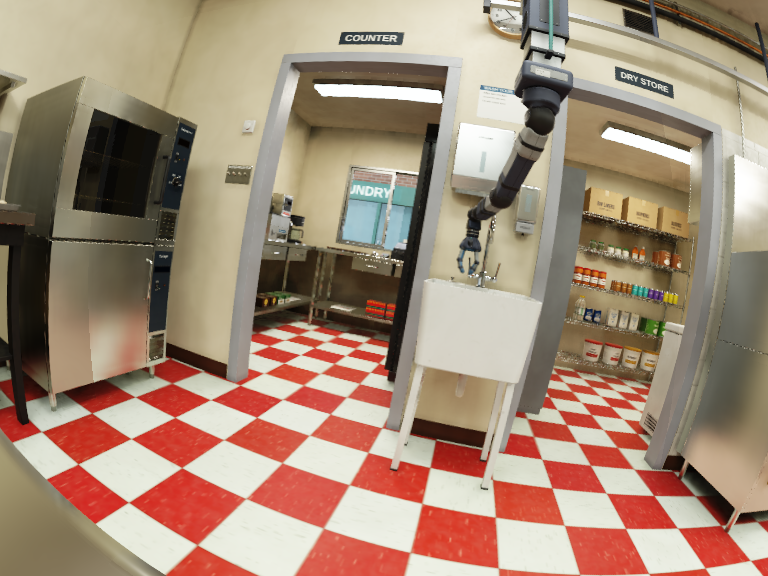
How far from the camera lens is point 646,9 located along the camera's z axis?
4.900 feet

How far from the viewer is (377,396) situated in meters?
2.452

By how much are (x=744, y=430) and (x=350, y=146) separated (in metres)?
4.779

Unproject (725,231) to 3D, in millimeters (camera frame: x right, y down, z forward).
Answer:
(1963, -325, 1518)

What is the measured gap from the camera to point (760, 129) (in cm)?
138.7

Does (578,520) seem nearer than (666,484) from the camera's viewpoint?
Yes

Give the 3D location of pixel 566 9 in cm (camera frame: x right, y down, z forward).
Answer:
(65.9, -100.5, 98.5)

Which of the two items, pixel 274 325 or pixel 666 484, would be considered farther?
pixel 274 325

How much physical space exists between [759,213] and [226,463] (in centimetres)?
306.6

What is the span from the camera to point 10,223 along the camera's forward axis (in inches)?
33.48

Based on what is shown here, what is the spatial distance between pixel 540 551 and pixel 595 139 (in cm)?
362.8

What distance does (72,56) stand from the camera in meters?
1.367

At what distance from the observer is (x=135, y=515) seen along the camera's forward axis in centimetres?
87.2

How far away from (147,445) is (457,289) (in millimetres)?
1447

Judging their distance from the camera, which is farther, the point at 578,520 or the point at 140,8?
the point at 140,8

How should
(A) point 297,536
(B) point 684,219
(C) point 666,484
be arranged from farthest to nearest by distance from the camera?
(B) point 684,219 > (C) point 666,484 > (A) point 297,536

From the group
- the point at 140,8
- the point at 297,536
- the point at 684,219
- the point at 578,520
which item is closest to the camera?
the point at 297,536

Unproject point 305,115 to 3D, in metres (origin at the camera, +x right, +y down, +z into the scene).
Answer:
(-0.975, -2.143, 4.276)

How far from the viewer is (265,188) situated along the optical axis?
2133mm

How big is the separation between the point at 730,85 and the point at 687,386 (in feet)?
6.323

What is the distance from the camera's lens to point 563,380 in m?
3.540

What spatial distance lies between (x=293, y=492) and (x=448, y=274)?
1252 mm

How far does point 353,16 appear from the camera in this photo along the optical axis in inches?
75.78
